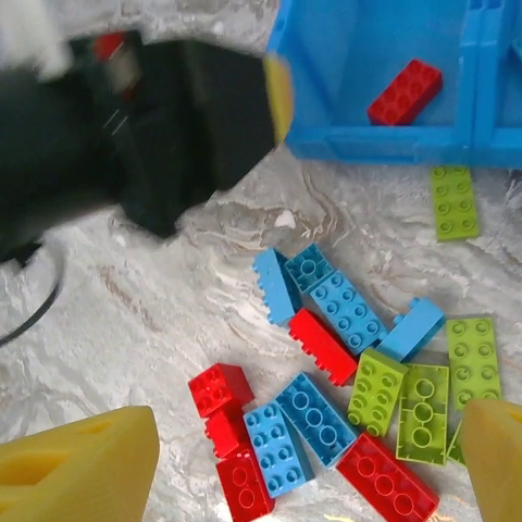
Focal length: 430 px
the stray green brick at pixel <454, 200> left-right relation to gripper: right
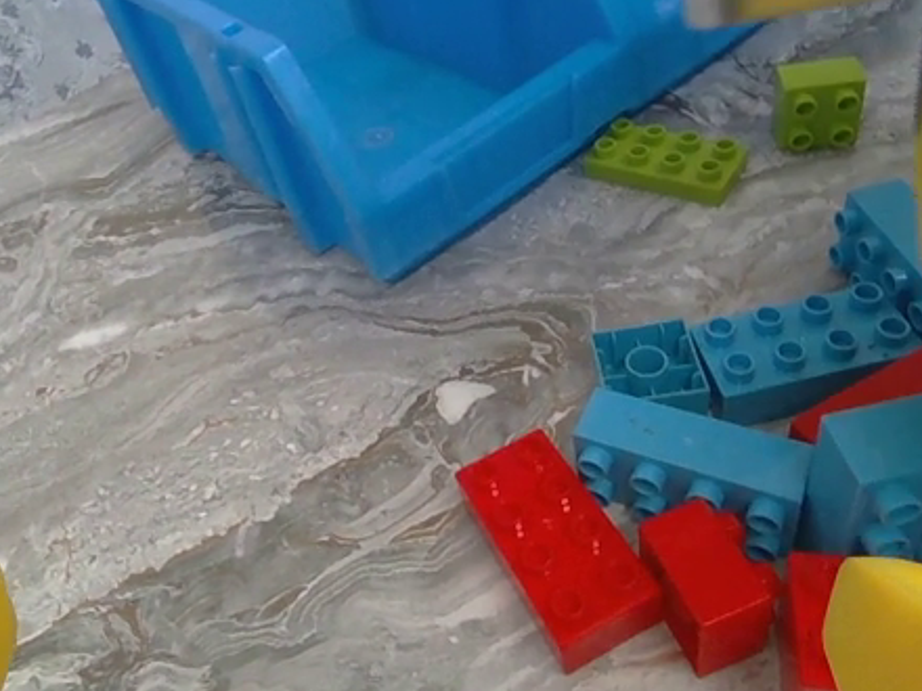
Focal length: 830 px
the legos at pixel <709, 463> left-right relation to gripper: right
